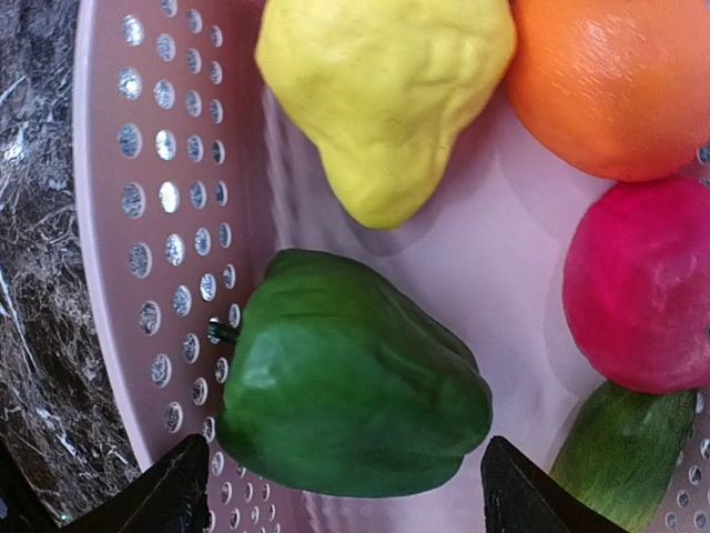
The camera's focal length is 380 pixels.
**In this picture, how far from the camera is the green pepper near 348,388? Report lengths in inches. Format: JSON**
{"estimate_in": 3.6}

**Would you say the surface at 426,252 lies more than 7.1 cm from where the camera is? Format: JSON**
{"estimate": true}

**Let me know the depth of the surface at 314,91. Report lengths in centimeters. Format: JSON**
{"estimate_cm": 8.6}

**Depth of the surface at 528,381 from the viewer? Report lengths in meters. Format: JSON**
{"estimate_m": 0.149}

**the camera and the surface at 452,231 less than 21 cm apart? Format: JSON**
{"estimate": true}

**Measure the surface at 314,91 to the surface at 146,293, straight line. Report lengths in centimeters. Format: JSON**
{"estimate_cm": 6.5}

